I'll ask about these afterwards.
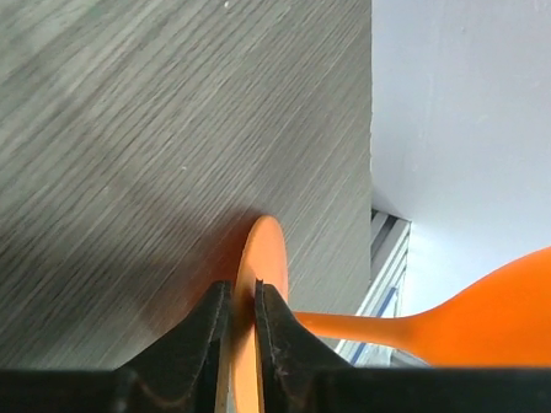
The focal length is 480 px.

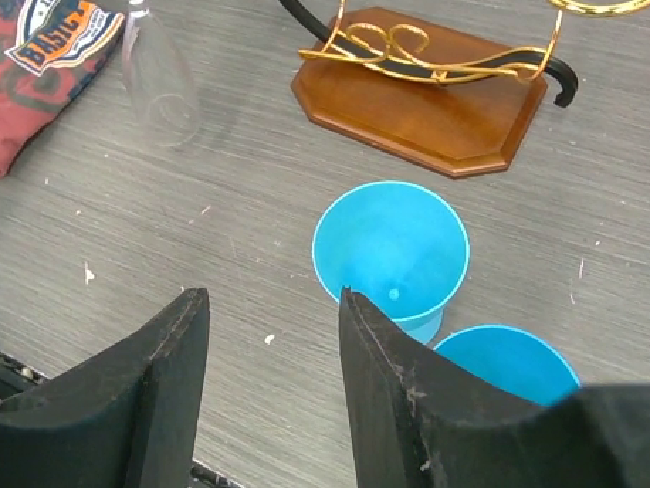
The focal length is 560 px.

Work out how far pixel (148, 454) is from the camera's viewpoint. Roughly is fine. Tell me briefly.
Pixel (148, 454) appears at a camera distance of 8cm.
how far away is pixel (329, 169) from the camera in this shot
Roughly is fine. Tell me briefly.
Along the camera's viewing axis, pixel (329, 169) is 51cm out.
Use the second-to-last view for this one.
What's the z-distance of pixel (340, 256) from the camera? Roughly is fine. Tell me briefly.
The distance from the camera to pixel (340, 256) is 28cm.
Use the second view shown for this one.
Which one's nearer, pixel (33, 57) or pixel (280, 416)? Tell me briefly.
Between pixel (280, 416) and pixel (33, 57), the nearer to the camera turns out to be pixel (280, 416).
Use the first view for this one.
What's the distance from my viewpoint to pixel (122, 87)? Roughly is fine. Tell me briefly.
Pixel (122, 87) appears at a camera distance of 10cm.
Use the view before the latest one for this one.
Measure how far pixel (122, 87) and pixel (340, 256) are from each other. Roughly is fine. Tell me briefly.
Measured point to point, pixel (122, 87) and pixel (340, 256) are 20cm apart.
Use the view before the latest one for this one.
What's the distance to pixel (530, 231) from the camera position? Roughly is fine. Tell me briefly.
Pixel (530, 231) is at a depth of 35cm.
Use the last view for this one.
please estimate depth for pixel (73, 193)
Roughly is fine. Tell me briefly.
Pixel (73, 193) is at a depth of 55cm.
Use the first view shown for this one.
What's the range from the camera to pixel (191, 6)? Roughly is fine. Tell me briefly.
The camera is separated from pixel (191, 6) by 11cm.
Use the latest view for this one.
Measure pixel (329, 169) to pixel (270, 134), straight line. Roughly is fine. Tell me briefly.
Going straight from pixel (329, 169) to pixel (270, 134) covers 7cm.
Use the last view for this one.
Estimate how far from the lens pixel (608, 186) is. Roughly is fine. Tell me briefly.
Pixel (608, 186) sits 47cm from the camera.
